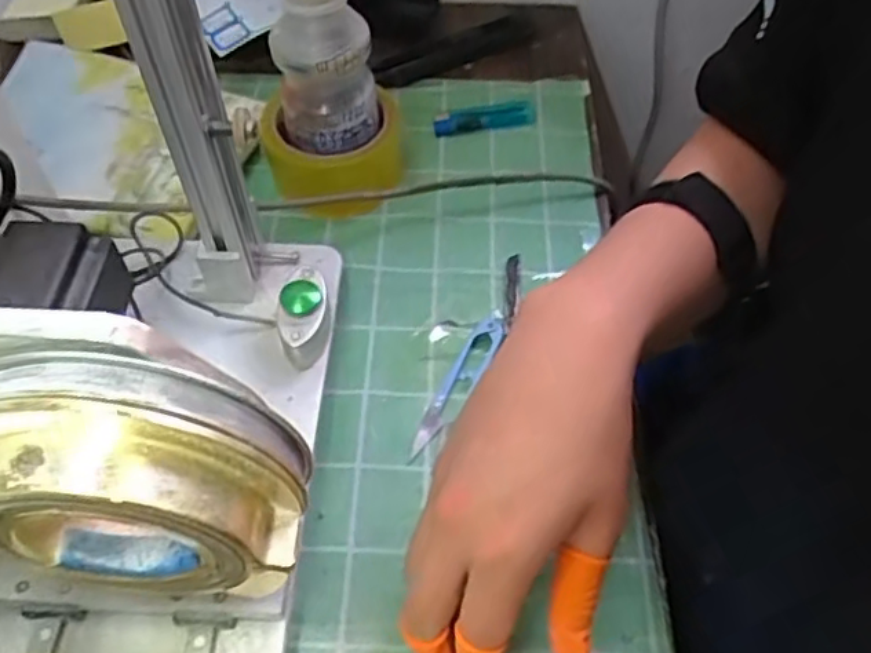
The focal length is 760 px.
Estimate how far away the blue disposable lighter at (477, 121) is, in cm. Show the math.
Opposite edges: (433, 125), (534, 110)
Actual span ≈ 8.0 cm
Apparent span = √((534 − 433)² + (125 − 110)²) = 102 px
Distance from the camera = focal length × actual span / apparent span = 760 × 8.0 / 102 = 59.6 cm
